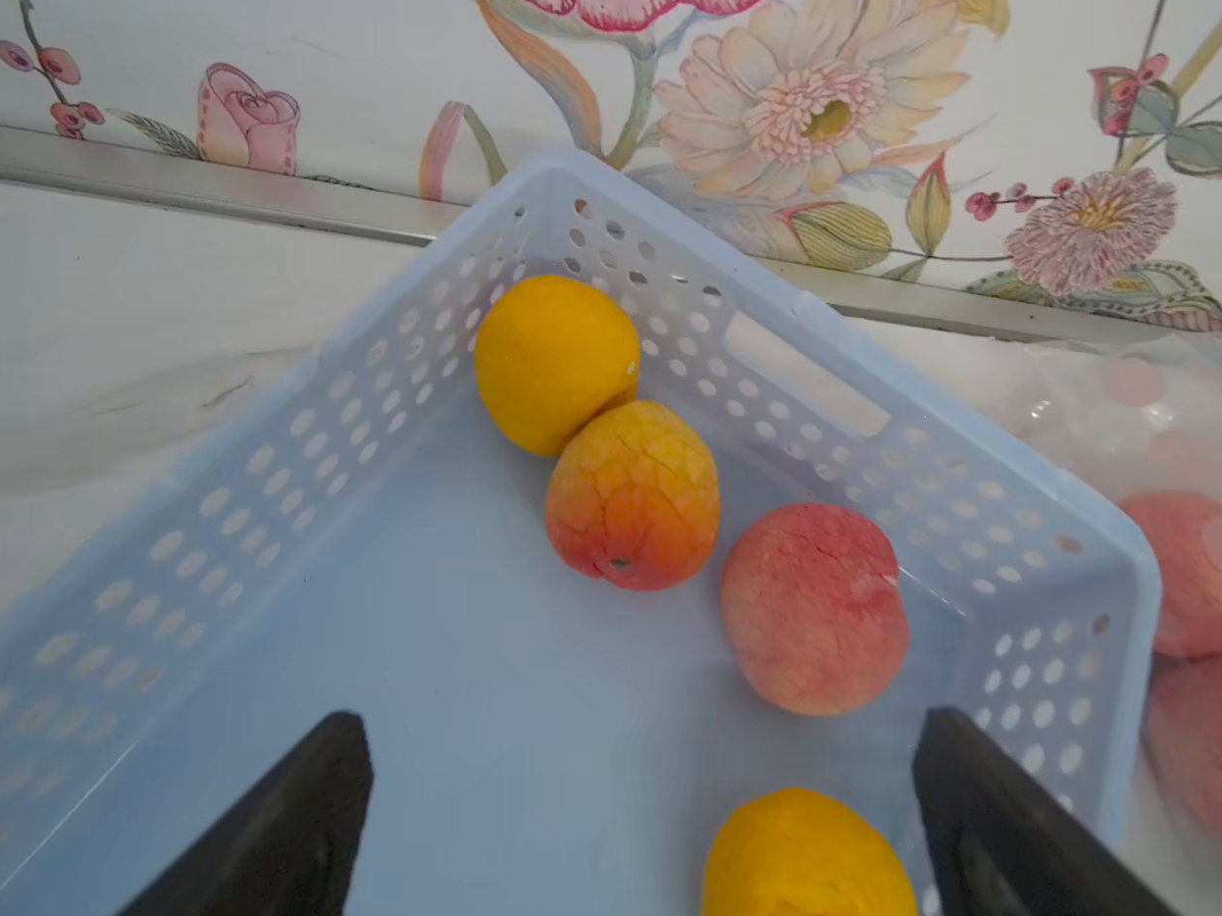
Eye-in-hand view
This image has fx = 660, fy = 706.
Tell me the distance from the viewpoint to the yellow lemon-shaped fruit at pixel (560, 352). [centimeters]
About 23.0 cm
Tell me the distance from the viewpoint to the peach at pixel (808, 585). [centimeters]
About 21.3 cm
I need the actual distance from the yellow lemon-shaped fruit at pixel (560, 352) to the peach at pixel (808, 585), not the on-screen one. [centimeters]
About 11.0 cm
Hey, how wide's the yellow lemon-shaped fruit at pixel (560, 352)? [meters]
About 0.059 m
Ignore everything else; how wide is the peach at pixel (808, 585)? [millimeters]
About 59 mm
